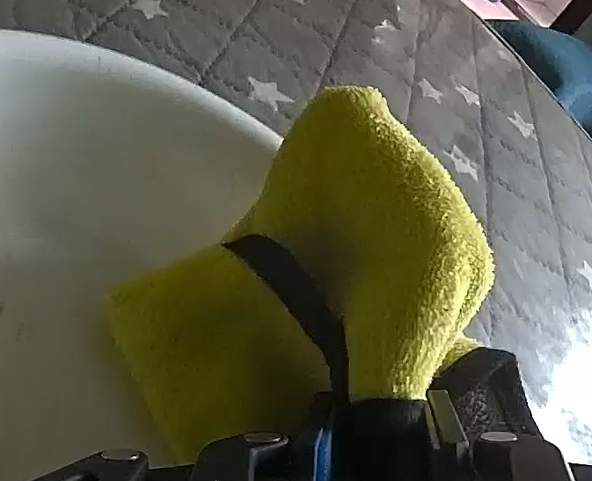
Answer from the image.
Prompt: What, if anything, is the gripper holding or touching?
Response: It is holding a yellow cloth with a dark edge.

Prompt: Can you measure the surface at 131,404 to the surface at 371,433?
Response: 7 centimeters

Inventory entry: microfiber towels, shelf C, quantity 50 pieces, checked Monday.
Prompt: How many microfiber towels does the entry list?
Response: 50 pieces

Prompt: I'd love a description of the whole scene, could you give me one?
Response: A fuzzy yellow cloth with a dark border is bunched up at the gripper, in front of a large, smooth white round object. Underneath is a grey quilted fabric patterned with white stars. Something blue-green sits in the upper right corner, and bright light falls on the fabric at the lower right.

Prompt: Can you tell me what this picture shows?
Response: A black gripper has hold of a fuzzy yellow cloth with a dark edge, partly over a smooth white round object on a grey quilted surface with white stars.

